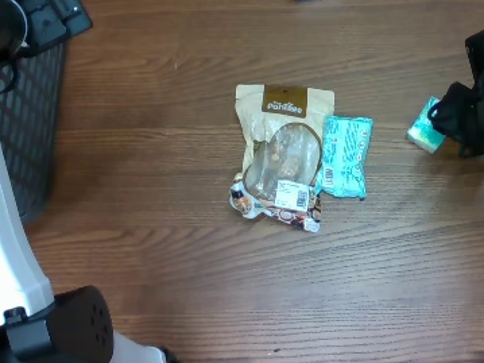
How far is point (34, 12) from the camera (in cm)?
56.9
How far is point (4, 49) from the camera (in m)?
0.527
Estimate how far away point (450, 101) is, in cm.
82.6
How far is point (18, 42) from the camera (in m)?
0.537
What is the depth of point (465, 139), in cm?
82.5
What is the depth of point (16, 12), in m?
0.526
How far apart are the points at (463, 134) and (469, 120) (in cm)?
4.0
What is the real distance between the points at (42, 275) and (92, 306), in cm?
5.5
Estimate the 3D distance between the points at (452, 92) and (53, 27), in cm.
49.3
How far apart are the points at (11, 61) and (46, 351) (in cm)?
29.8
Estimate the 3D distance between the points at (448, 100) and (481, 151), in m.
0.089
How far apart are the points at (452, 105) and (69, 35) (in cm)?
47.9
